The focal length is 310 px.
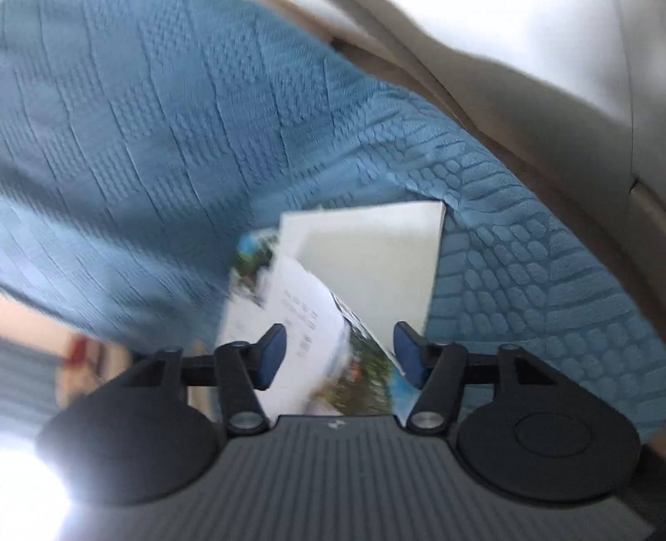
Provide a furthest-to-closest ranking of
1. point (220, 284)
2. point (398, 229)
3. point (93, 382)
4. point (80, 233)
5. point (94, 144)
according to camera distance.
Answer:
point (93, 382) > point (220, 284) > point (80, 233) > point (94, 144) > point (398, 229)

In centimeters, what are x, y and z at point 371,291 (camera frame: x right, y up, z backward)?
(2.3, -2.2, -20.7)

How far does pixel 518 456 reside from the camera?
40mm

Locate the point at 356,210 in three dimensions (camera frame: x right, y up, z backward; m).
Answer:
(0.015, 0.038, -0.243)

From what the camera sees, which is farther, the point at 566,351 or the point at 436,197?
the point at 436,197

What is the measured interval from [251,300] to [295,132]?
195mm

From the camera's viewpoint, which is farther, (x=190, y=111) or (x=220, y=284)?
(x=220, y=284)

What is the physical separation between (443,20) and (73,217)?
485 millimetres

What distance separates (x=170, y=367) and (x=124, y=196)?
328mm

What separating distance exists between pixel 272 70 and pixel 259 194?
156 mm

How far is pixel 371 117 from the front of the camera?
0.27 m

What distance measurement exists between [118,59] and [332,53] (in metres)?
0.22

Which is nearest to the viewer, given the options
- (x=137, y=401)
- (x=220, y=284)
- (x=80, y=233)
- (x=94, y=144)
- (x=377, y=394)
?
(x=137, y=401)

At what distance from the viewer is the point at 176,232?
0.36 meters

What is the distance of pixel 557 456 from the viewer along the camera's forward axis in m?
0.04

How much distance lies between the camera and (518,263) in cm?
13.5

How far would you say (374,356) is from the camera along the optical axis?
189 millimetres

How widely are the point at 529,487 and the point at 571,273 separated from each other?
0.11 meters

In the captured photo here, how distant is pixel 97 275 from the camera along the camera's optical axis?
404 millimetres

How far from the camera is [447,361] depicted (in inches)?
3.22

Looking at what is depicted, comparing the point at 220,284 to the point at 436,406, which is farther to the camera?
the point at 220,284

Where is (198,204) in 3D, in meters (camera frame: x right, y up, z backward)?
(-0.170, 0.066, -0.348)

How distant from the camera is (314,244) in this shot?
0.895ft
